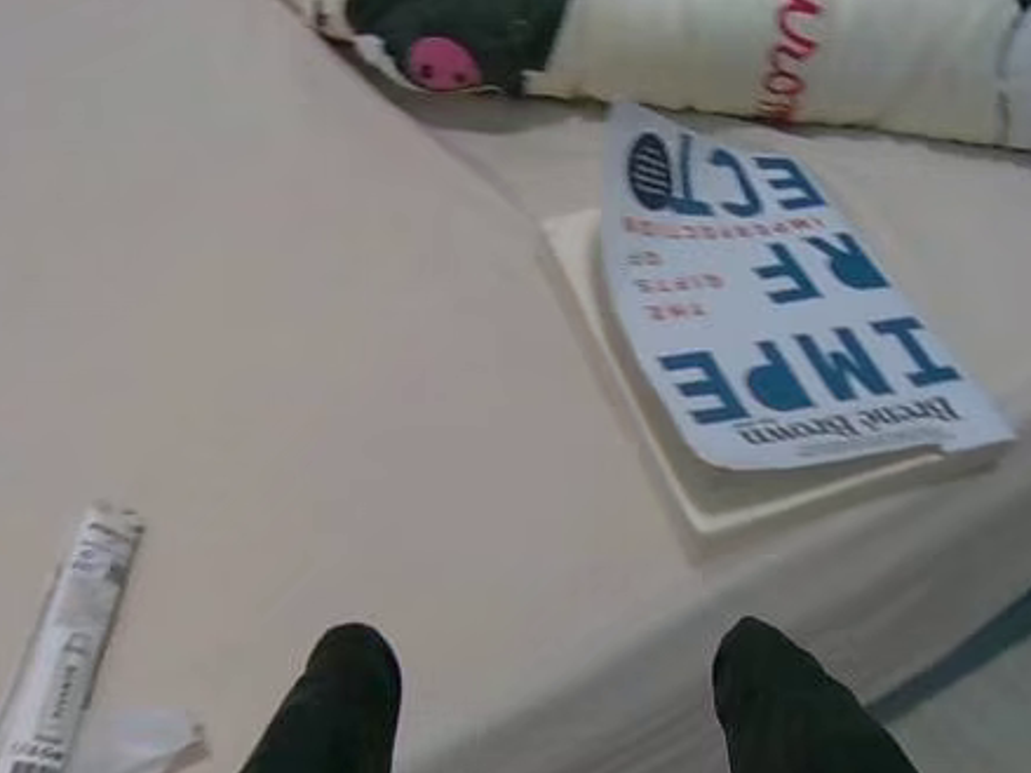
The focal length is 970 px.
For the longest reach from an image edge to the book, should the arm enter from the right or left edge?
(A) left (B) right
A
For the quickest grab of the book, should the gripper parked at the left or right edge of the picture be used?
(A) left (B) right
B
